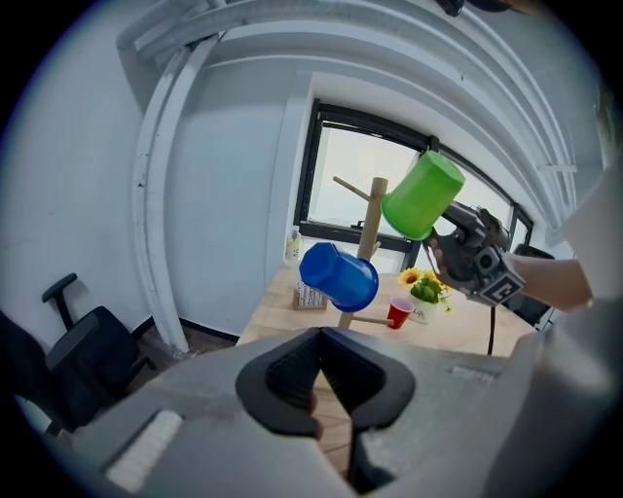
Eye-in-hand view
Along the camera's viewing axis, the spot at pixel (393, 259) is 110.9 centimetres out.
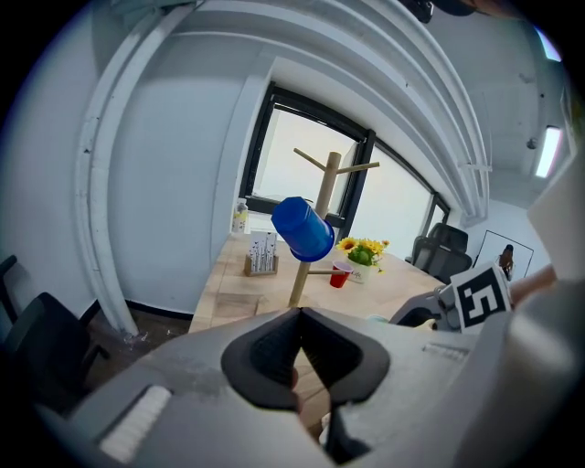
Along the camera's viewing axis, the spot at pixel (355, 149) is 105.4 centimetres out.
